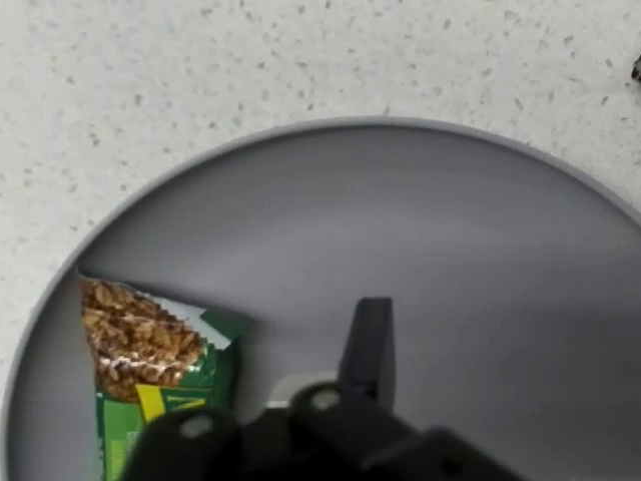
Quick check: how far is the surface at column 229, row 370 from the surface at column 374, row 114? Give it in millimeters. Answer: They're about 102 mm apart.
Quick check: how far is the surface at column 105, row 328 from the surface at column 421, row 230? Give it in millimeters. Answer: They're about 108 mm apart.
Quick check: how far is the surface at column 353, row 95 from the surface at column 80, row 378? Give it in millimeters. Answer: They're about 141 mm apart.
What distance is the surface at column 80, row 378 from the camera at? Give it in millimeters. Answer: Around 282 mm.
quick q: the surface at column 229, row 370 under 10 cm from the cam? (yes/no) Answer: no
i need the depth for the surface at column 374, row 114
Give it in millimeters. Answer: Around 246 mm.
